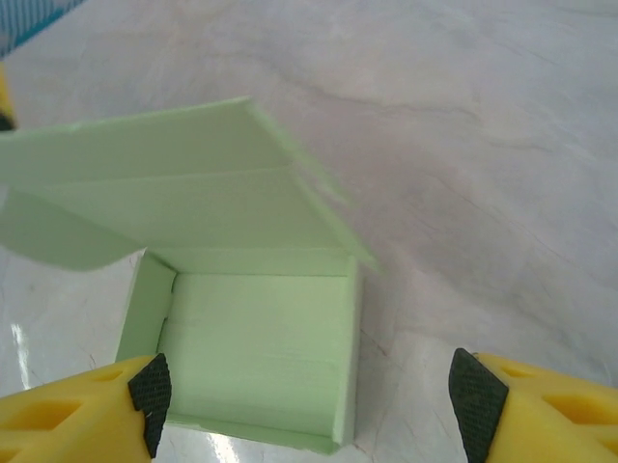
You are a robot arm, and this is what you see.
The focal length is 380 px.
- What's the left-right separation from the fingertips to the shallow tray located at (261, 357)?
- 0.031m left to line up with the shallow tray located at (261, 357).
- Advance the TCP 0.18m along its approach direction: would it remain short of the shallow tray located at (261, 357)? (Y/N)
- N
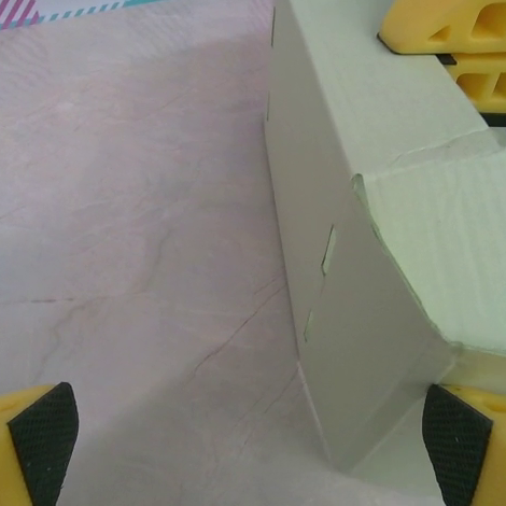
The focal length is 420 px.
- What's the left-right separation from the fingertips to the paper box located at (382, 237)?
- 0.030m right to line up with the paper box located at (382, 237).
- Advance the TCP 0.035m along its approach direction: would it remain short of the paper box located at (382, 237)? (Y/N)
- N
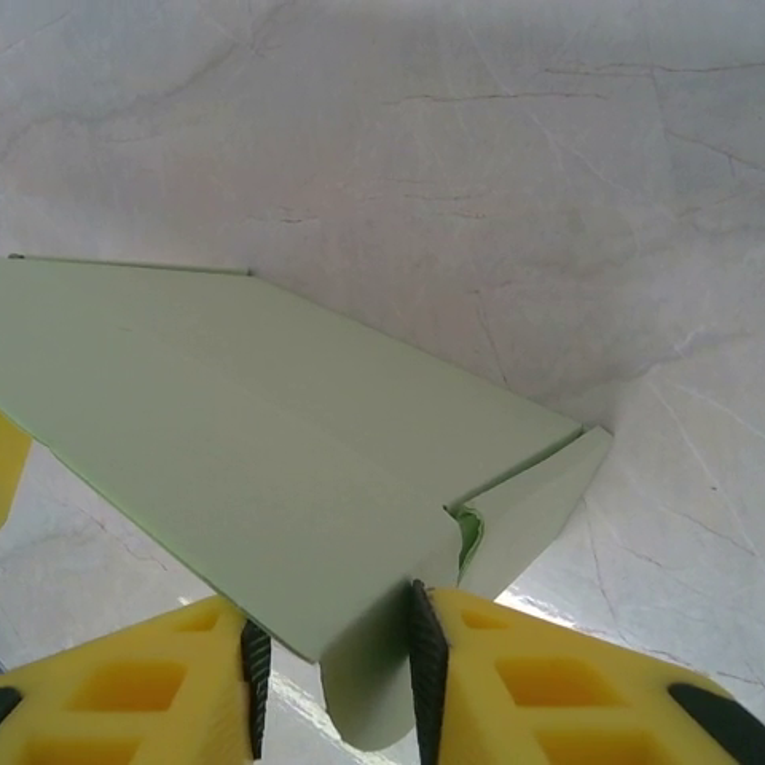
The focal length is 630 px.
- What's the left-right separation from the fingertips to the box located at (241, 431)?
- 0.018m left to line up with the box located at (241, 431).
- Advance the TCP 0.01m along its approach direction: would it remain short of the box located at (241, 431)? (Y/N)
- Y
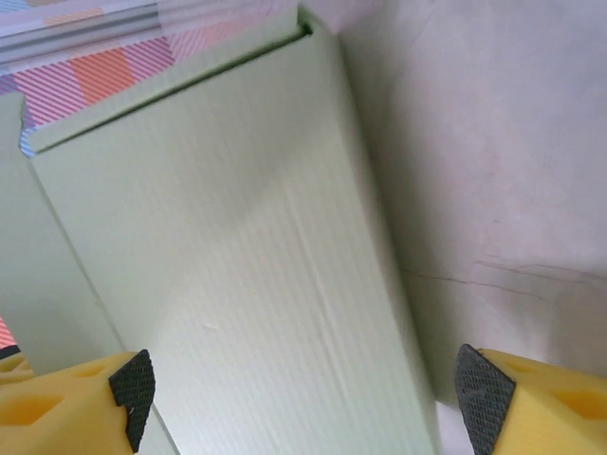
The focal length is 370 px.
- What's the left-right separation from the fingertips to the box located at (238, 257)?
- 0.021m left to line up with the box located at (238, 257).
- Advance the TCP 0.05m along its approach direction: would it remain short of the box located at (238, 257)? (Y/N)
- N
